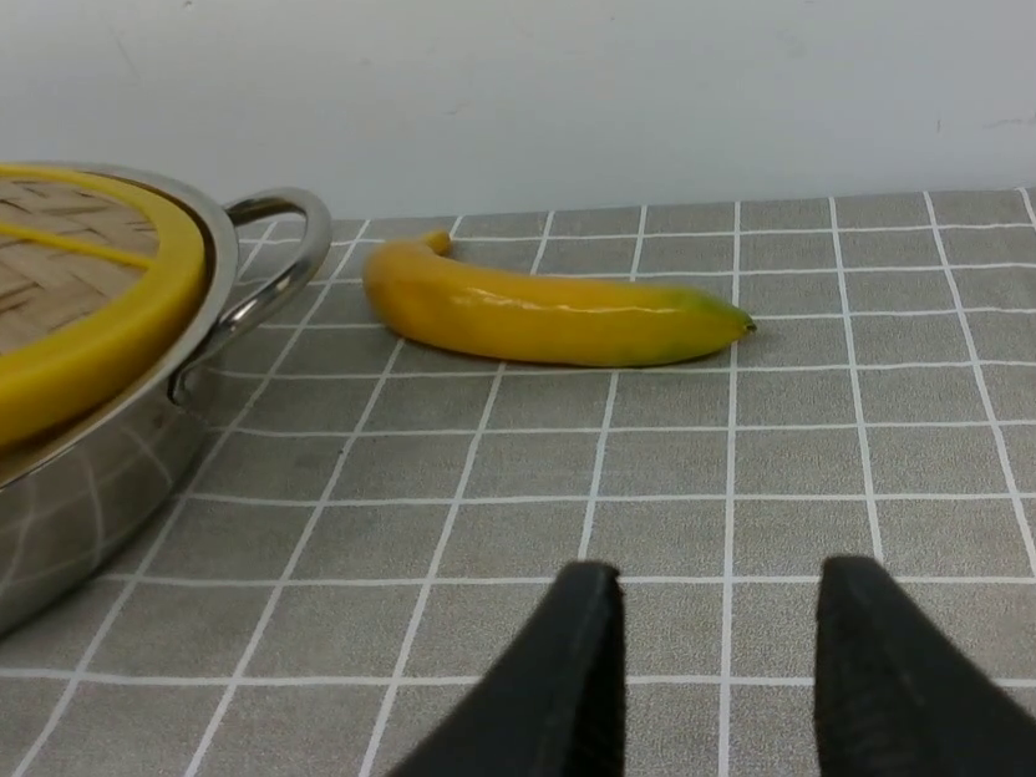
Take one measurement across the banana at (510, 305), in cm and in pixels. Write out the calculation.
True span ≈ 16.1 cm
Opposite edges: (364, 272), (713, 352)
Span in the image = sqrt((713 - 364)^2 + (352 - 272)^2) = 358 px
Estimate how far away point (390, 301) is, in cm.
48.3
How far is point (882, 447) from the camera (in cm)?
40.4
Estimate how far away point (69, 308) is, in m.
0.356
